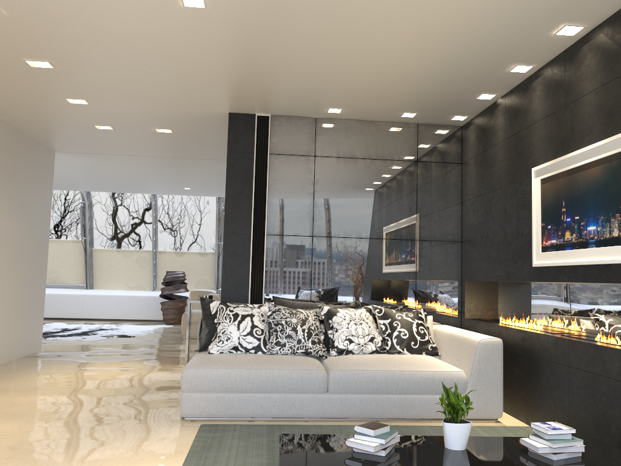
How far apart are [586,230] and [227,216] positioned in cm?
345

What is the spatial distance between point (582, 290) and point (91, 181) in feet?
29.4

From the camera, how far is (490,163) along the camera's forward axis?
5.28m

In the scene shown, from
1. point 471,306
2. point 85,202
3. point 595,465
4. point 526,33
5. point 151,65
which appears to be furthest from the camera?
point 85,202

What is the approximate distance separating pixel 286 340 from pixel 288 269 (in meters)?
1.11

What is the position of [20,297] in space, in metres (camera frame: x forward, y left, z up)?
(6.99, 3.77, -0.83)

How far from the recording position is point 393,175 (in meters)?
5.93

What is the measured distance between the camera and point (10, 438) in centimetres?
363

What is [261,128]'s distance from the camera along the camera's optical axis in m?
5.84

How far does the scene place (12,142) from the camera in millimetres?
6598

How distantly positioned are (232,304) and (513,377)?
2.59 metres

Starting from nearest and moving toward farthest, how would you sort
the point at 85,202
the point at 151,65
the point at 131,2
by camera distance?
the point at 131,2 < the point at 151,65 < the point at 85,202

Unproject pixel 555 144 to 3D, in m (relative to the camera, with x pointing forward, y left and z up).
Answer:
(4.12, -1.87, 0.68)

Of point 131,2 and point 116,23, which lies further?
point 116,23

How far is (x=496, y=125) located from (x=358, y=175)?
4.94 ft

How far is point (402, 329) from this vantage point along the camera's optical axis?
5.11 m

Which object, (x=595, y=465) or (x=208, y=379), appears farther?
(x=208, y=379)

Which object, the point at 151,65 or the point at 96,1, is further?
the point at 151,65

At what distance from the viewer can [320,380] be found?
4.29m

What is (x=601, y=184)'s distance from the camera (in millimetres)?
3535

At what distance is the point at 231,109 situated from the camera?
5.71 metres

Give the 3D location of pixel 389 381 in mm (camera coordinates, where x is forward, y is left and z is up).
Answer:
(4344, -639, -1198)

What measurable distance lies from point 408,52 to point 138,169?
6.18 metres
